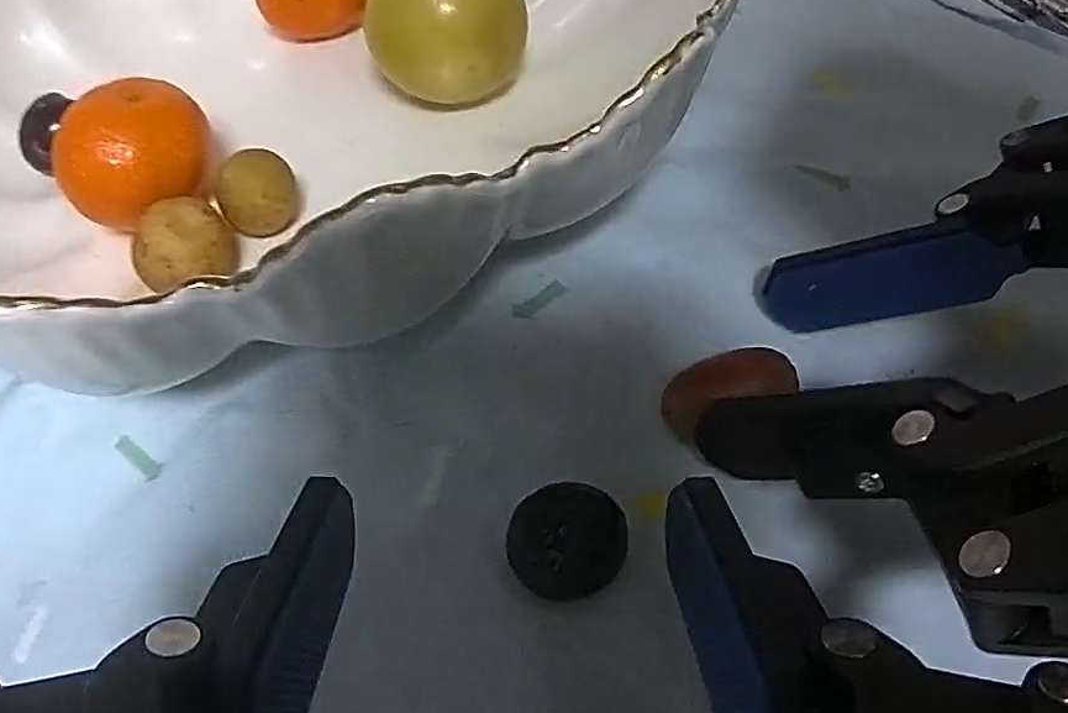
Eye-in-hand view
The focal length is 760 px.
With one ping from a sonar on the camera, would it pick up the echo off the green round fruit @ <445, 24> after the one off the small black fruit @ <568, 539>?
yes
To make the small black fruit @ <568, 539> as far from the camera as the green round fruit @ <445, 24>, which way would the small black fruit @ <568, 539> need to move, away from the camera or toward the camera?
away from the camera
